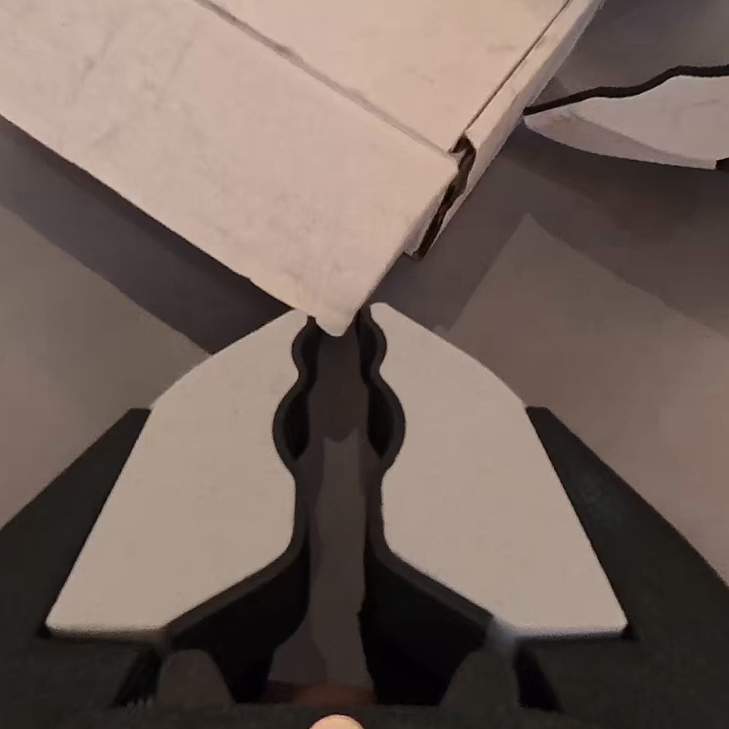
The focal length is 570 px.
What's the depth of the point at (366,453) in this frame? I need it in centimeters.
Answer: 16.3 cm.
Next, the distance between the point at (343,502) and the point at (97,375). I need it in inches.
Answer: 3.1 in.
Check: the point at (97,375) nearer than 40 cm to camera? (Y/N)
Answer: Y.
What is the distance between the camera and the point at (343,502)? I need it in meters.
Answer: 0.157 m.
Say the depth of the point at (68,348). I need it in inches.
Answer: 6.3 in.
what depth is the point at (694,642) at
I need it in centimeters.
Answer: 6.3 cm.
